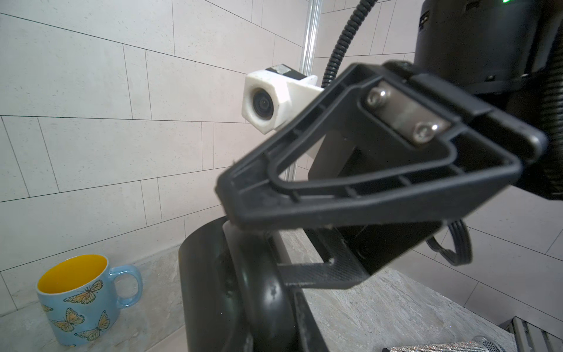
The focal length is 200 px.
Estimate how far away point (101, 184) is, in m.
0.426
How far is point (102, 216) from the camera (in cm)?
44.5
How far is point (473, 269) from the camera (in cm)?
52.5
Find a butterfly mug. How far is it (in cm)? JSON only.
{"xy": [81, 301], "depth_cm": 30.3}
